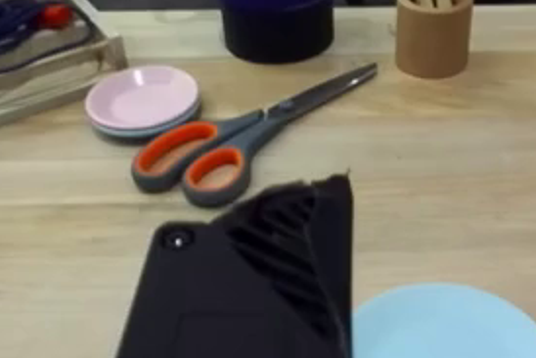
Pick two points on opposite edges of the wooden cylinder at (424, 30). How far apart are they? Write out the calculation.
Physical span: about 5.7 cm
Edge pixels: (396, 30), (470, 30)
Span in pixels = 470 - 396 = 74 px
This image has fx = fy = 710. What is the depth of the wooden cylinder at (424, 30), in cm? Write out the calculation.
Depth = focal length * physical span / span in pixels = 710 * 5.7 / 74 = 54.7 cm
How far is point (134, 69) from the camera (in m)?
0.549
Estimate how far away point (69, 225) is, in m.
0.427
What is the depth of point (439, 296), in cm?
37.1
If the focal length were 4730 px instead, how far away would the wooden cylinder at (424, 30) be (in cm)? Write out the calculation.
Depth = focal length * physical span / span in pixels = 4730 * 5.7 / 74 = 364.3 cm
